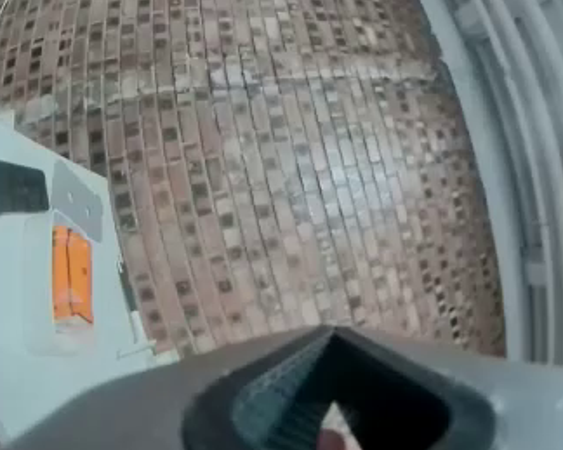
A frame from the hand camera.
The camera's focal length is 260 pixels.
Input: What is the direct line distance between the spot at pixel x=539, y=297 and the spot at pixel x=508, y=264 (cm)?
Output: 40.1 centimeters
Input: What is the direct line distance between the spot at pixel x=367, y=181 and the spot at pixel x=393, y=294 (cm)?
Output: 45.6 centimeters
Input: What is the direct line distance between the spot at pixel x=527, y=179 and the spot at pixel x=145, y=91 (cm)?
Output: 189.7 centimeters
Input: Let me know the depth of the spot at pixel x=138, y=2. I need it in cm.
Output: 73.2 centimeters
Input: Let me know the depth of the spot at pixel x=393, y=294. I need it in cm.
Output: 95.6 centimeters
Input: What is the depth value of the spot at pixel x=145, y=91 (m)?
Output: 0.754 meters
